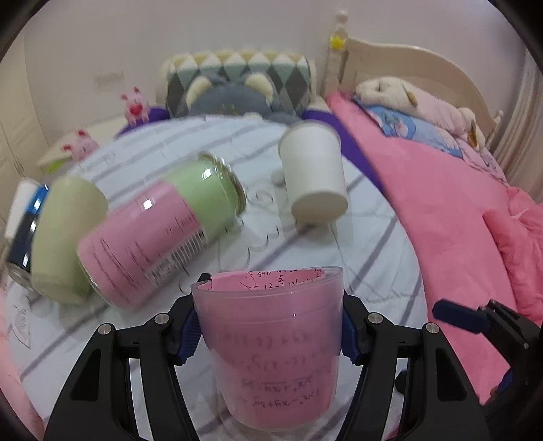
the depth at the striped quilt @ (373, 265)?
~17.0 centimetres
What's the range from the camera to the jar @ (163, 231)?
~12.2 centimetres
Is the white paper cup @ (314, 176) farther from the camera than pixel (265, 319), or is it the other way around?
The white paper cup @ (314, 176)
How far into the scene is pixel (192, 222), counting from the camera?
~13.5 centimetres
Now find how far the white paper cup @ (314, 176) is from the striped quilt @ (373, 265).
~9.6 centimetres
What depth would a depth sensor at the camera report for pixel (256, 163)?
~25.5 centimetres
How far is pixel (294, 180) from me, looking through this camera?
~17.8 centimetres
